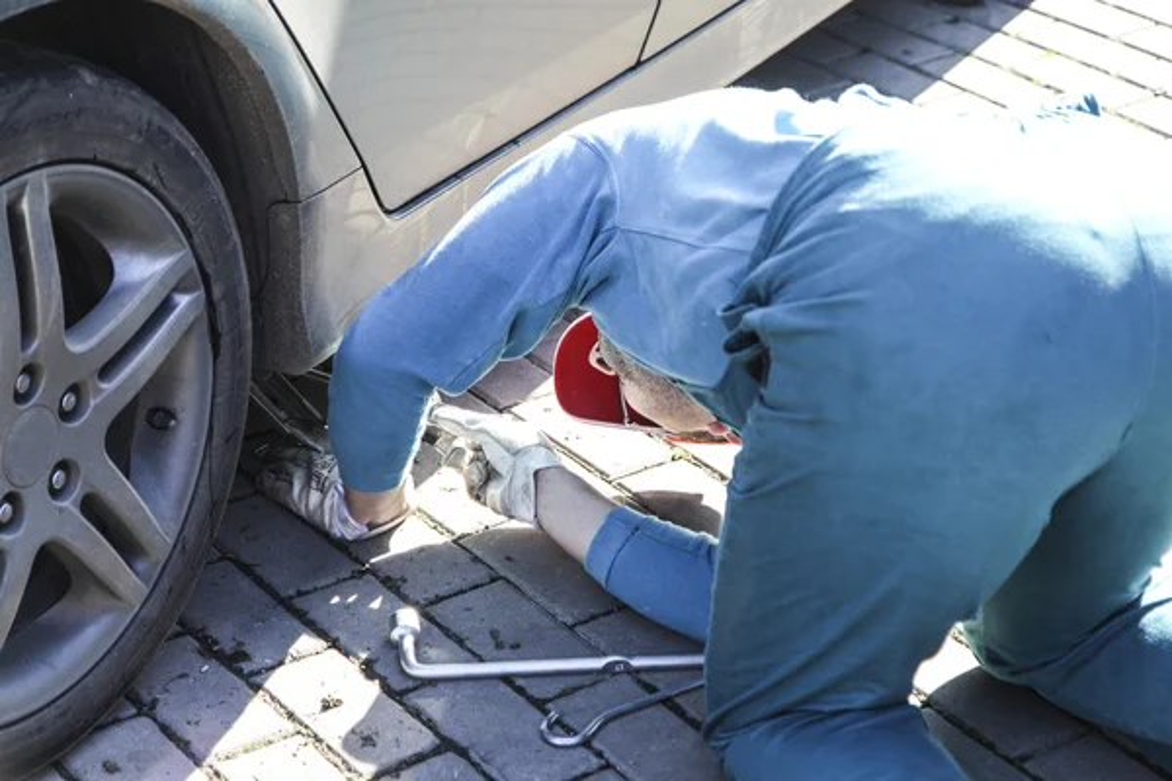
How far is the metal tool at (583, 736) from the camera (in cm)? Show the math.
Edges: (540, 723), (703, 687)
True size across the line of sight ≈ 24.4 cm
Apparent size = √((703 − 540)² + (723 − 687)²) = 167 px
Focal length ≈ 1860 px
Depth = focal length × true size / apparent size = 1860 × 24.4 / 167 = 271.8 cm
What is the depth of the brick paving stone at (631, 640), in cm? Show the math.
Edges: (577, 633), (700, 696)
True size across the line of sight ≈ 21.9 cm
Apparent size = √((700 − 577)² + (696 − 633)²) = 138 px
Depth = focal length × true size / apparent size = 1860 × 21.9 / 138 = 295.2 cm
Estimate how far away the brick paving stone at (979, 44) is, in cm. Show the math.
Edges: (935, 23), (1043, 57)
True size across the line of sight ≈ 31.9 cm
Apparent size = √((1043 − 935)² + (57 − 23)²) = 113 px
Depth = focal length × true size / apparent size = 1860 × 31.9 / 113 = 525.1 cm
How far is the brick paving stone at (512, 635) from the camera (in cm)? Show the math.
Edges: (457, 595), (577, 685)
True size across the line of sight ≈ 23.7 cm
Apparent size = √((577 − 457)² + (685 − 595)²) = 150 px
Depth = focal length × true size / apparent size = 1860 × 23.7 / 150 = 293.9 cm
